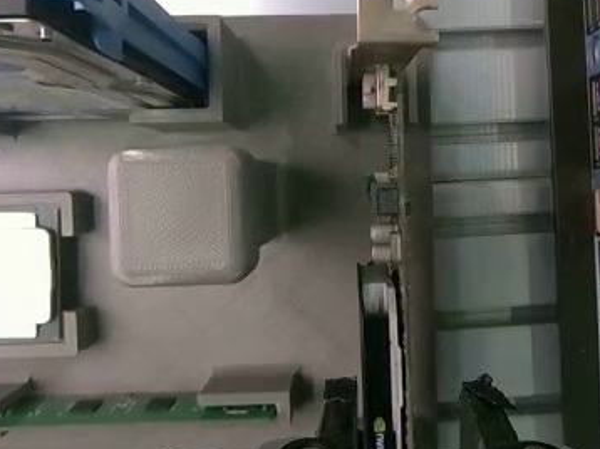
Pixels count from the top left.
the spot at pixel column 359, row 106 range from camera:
24 centimeters
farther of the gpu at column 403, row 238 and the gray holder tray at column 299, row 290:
the gray holder tray
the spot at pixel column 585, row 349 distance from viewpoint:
26 centimeters
